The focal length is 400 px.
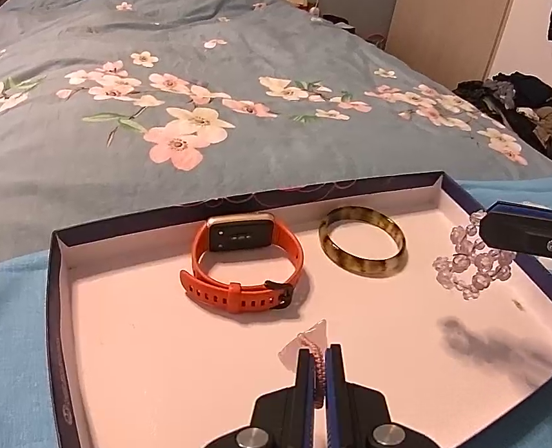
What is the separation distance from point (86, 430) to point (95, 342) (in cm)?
5.1

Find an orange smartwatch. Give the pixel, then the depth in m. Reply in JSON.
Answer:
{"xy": [244, 264], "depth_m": 0.244}

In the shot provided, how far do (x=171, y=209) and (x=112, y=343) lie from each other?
0.286 feet

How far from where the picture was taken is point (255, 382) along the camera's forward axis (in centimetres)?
18.3

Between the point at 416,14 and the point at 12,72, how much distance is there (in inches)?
88.81

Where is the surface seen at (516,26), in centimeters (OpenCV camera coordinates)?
(112.3, -99.4, 149.5)

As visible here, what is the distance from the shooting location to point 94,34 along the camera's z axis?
2.912 ft

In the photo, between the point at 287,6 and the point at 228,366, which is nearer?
the point at 228,366

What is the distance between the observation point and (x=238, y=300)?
207 millimetres

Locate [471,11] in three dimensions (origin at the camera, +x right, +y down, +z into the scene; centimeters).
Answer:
(100.1, -116.7, 171.4)

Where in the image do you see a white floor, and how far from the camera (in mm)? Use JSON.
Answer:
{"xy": [157, 358], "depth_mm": 187}

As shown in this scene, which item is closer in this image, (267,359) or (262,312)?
(267,359)

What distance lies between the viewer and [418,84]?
3.012ft

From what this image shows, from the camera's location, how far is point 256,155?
47.8cm

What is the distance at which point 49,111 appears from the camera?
46.4 cm

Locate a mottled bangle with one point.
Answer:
[364,243]

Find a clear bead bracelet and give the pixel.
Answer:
(470, 264)

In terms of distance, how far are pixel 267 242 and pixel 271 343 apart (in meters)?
0.070

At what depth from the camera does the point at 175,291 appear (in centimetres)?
22.1

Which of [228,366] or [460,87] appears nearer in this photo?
[228,366]

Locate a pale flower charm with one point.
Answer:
(309, 341)

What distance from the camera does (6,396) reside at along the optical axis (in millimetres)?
153
